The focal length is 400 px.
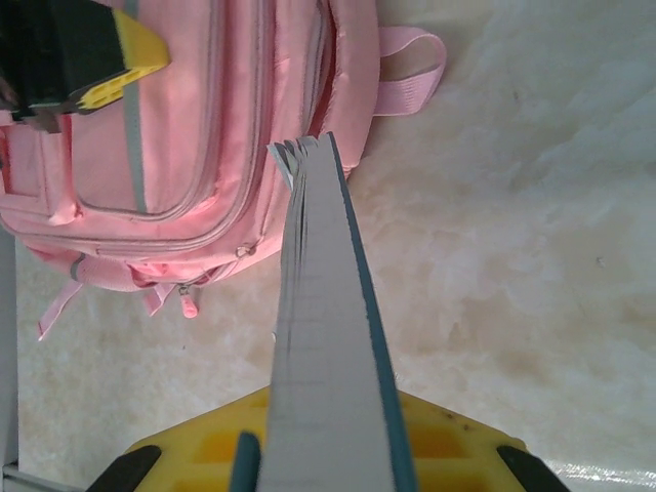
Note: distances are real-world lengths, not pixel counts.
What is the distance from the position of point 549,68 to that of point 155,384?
472 millimetres

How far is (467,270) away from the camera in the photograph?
270mm

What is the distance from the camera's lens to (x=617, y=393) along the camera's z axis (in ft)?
0.73

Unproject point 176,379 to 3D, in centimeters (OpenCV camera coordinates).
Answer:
(-16.3, 13.9, 43.2)

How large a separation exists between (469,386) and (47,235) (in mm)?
411

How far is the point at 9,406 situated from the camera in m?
0.69

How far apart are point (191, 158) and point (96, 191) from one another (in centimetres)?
10.2

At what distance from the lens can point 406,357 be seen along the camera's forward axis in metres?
0.29

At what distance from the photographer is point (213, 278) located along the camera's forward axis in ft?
1.23

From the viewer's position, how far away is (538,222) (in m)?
0.25

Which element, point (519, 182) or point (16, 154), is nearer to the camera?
point (519, 182)

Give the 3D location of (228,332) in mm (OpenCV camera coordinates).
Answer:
(-97, 80, 391)

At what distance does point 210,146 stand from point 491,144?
18.9 centimetres

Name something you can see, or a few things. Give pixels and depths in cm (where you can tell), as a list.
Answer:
- book [323, 309]
- bag [206, 144]: 27.6 cm

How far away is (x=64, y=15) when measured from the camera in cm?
22.5

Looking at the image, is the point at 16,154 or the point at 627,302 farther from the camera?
the point at 16,154

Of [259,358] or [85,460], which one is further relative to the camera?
[85,460]

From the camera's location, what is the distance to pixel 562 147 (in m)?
0.24
